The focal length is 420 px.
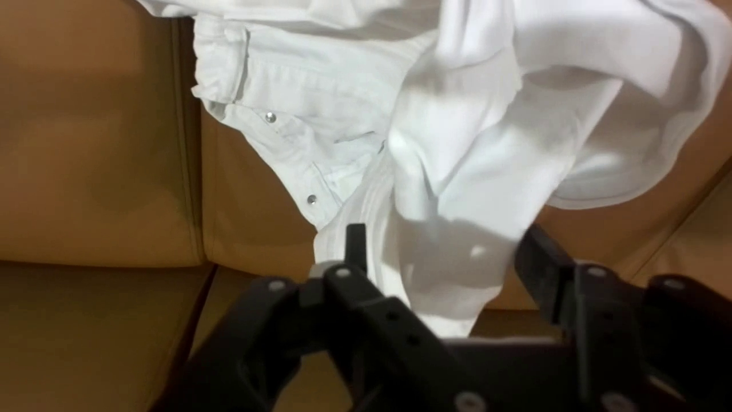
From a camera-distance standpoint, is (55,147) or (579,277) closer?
(579,277)

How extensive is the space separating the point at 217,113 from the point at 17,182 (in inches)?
9.60

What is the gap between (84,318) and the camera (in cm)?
49.3

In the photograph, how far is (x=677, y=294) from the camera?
11.2 cm

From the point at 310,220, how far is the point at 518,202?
0.896ft

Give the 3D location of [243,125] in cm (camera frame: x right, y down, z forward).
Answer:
(-11.2, -7.3, 37.8)

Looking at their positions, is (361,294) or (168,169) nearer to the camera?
(361,294)

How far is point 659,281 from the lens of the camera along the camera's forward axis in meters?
0.12

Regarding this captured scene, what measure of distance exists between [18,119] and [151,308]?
0.25 meters

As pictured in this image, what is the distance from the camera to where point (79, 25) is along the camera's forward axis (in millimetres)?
343

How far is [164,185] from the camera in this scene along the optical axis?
0.46 m

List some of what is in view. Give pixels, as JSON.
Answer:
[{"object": "white short", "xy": [457, 172]}]

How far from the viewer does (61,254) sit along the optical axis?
504mm

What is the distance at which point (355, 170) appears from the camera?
394 mm

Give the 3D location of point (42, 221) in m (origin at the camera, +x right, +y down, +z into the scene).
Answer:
(-0.363, 0.016, 0.468)

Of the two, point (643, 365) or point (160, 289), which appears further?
point (160, 289)

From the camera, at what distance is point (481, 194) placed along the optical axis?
0.523ft

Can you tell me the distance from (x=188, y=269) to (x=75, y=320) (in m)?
0.13
